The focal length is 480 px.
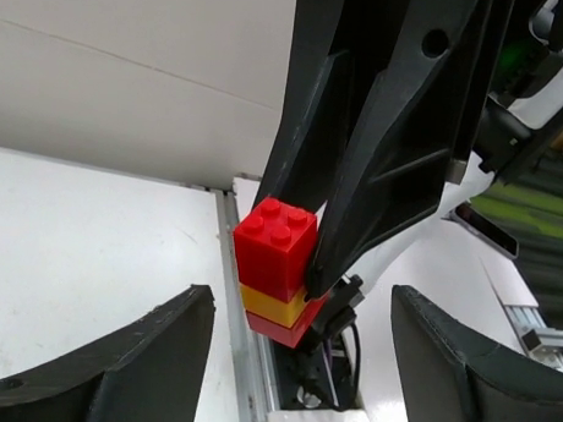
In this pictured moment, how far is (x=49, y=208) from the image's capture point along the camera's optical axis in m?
0.612

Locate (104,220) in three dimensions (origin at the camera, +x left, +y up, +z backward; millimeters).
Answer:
(226, -14, -633)

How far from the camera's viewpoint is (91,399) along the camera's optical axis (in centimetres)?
7.3

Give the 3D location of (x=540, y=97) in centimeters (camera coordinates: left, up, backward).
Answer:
(-24.7, 10.9, -44.5)

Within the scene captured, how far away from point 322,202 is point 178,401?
0.283ft

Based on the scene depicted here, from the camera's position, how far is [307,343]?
0.573 m

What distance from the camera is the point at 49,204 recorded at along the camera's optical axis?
615 mm

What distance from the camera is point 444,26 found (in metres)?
0.137

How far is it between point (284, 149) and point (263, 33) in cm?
55.0

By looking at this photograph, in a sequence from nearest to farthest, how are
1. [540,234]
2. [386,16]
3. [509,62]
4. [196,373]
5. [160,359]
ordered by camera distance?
[160,359], [196,373], [386,16], [509,62], [540,234]

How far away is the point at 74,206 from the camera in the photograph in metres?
0.629

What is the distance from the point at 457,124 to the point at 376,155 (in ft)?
0.154

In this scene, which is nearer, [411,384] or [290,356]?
[411,384]

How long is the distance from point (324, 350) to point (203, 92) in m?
0.393

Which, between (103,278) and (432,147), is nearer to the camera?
(432,147)

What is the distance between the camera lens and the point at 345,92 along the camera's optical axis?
0.165 metres

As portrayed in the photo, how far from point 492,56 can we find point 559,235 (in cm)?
348.7

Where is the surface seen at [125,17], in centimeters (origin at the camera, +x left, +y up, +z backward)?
(18.8, 23.3, -60.8)

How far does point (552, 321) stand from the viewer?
2.352 meters

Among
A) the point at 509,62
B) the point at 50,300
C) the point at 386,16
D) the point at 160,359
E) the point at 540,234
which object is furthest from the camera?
the point at 540,234

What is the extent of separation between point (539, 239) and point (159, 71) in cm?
294.1

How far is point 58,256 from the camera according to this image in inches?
22.37

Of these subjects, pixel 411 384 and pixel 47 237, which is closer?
pixel 411 384
